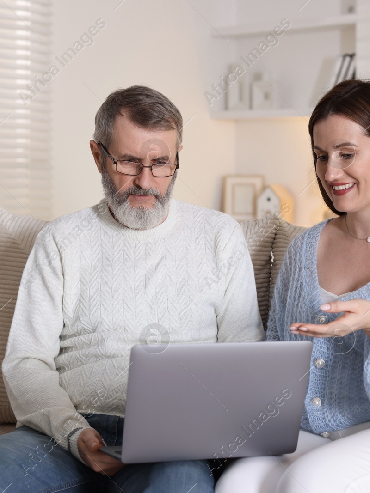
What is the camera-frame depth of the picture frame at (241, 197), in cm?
371.9
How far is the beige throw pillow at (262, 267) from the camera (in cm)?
179.6
